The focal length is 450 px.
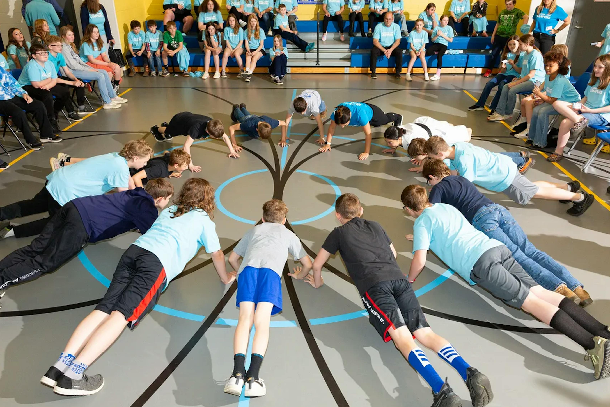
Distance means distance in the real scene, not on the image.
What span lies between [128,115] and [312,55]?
16.5 feet

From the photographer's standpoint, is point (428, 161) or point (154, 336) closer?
point (154, 336)

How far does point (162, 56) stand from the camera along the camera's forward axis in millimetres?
10774

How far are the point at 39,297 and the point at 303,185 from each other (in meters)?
3.09

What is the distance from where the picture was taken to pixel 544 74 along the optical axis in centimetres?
768

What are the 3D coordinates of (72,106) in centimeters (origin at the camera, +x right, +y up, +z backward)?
(-421, 176, -801)

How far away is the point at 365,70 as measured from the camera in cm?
1103

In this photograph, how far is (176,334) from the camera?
347 cm

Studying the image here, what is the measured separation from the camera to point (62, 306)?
371 cm

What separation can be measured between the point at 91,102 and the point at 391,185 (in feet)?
20.8

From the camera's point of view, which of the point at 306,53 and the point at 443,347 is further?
the point at 306,53

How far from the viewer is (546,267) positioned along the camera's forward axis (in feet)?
12.6

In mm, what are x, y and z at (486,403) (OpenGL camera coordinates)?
(1144, -1257, -2884)

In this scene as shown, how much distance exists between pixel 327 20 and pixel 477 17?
371 centimetres

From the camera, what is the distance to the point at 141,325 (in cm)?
355

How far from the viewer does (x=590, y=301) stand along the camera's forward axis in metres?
3.73

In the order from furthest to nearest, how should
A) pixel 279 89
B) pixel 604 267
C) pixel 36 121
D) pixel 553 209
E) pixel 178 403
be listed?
pixel 279 89, pixel 36 121, pixel 553 209, pixel 604 267, pixel 178 403

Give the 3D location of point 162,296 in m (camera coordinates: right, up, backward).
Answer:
(-1.23, -0.80, -3.85)

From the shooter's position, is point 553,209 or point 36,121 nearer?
point 553,209

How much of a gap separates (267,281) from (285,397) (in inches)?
30.6

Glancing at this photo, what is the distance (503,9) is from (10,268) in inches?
488

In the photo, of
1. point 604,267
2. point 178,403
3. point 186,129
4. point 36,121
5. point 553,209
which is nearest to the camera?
point 178,403

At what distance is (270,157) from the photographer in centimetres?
643
